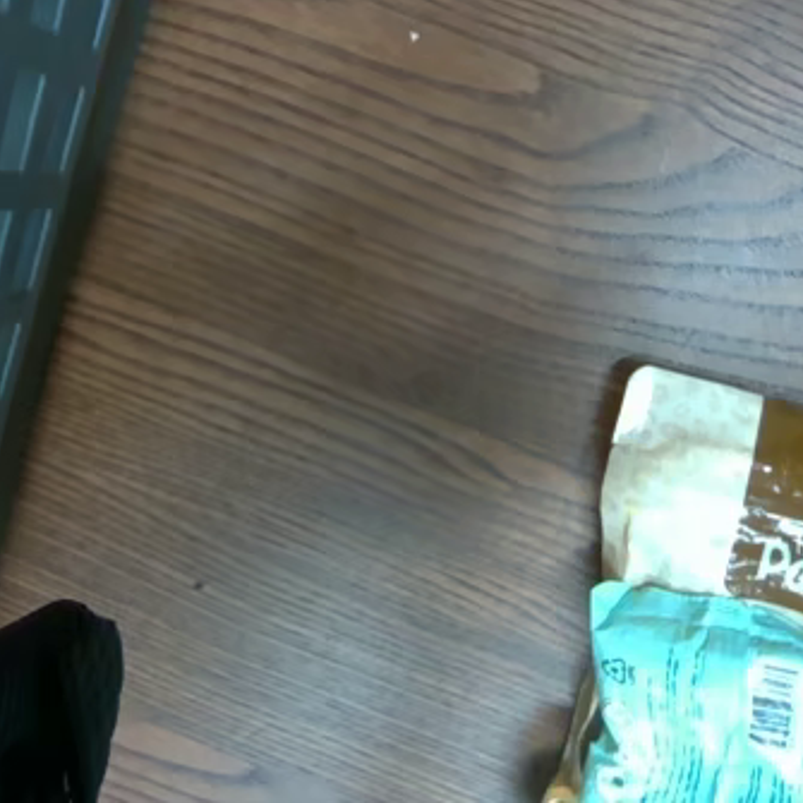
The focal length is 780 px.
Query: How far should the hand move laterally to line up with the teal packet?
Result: right: 7.4 cm
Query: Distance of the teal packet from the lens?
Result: 23.6 cm
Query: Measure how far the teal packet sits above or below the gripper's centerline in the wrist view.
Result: down: 11.5 cm
